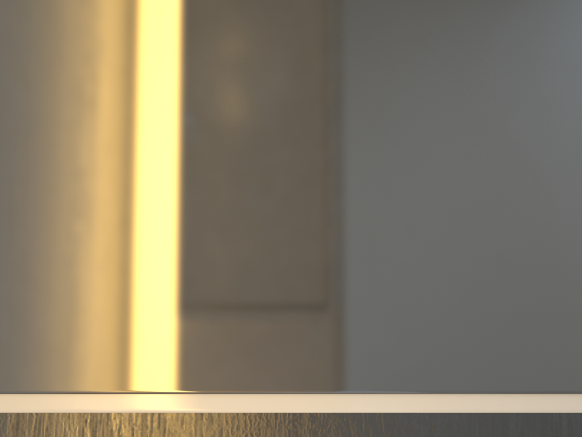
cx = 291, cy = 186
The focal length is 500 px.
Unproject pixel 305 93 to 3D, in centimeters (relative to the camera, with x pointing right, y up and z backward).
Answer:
(1, 5, -25)

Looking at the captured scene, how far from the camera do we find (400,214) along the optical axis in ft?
0.81

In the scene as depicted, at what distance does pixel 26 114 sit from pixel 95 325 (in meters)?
0.11

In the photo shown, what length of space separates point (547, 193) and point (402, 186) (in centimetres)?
7

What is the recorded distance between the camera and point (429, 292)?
24 cm

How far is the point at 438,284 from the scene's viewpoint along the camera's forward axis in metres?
0.24

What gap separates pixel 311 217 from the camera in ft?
0.80

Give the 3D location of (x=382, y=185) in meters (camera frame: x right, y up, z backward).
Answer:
(0.04, 0.00, -0.25)

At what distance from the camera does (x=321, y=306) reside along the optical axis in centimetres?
24

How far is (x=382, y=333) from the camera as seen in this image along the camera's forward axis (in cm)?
24

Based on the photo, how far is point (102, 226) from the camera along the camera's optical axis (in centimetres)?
25

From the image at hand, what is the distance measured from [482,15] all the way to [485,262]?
12 cm

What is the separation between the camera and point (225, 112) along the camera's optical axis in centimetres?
25

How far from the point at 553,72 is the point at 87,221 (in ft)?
0.79

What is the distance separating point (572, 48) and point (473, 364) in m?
0.16

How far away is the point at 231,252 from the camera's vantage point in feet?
0.80

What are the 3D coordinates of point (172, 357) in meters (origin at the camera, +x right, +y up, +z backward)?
(-0.06, -0.08, -0.24)

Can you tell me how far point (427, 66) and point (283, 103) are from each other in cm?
7
